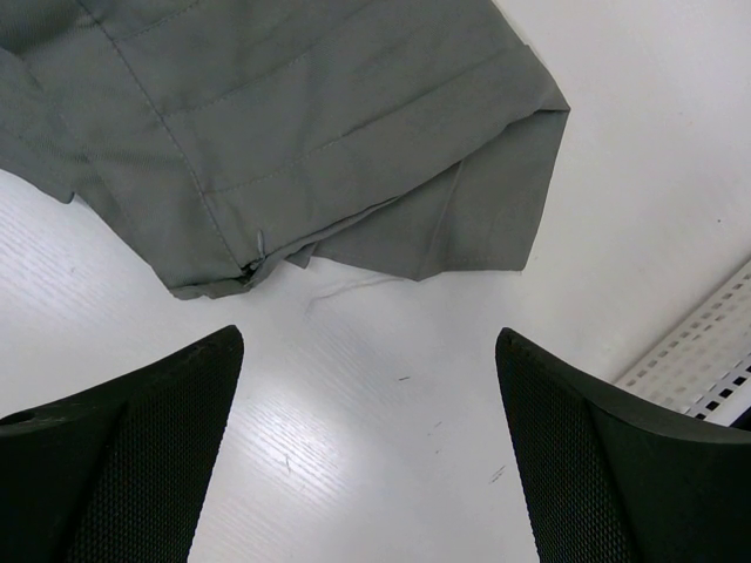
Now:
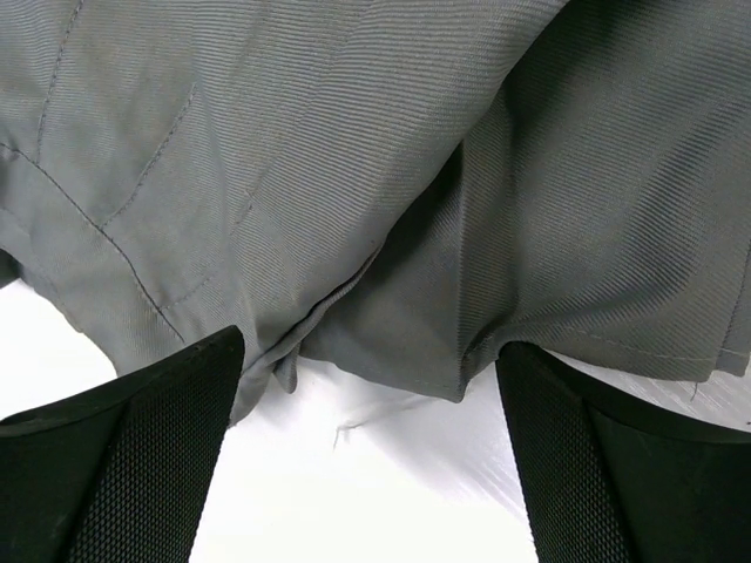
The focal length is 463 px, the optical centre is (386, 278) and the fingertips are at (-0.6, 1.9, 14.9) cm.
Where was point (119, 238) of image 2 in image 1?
[177, 130]
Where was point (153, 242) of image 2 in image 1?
[210, 141]
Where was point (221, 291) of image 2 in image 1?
[263, 193]
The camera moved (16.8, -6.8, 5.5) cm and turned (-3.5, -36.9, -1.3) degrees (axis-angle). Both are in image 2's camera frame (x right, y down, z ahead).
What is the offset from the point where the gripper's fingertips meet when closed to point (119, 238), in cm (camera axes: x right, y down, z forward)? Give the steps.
Match in image 1: (177, 130)
Lens distortion: small
Without the rotation = (177, 130) rotated by (3.5, 36.9, 1.3) degrees = (492, 107)
Disparity in x = 492 - 119 = 373 px
Pixels from centre = 492 - 386 = 106 px
Depth = (focal length * move right - pixels from centre * move ahead) / disparity = (463 * 16.8 - 106 * 5.5) / 373 = (7778.4 - 583) / 373 = 7195.4 / 373 = 19.3 cm
Right of the camera ≈ -11.3 cm
Down from the camera ≈ -1.7 cm
Offset = (right, down, depth) - fingertips = (-11.3, -1.7, 19.3) - (-0.6, 1.9, 14.9) = (-10.7, -3.6, 4.4) cm
Between the fingers? no
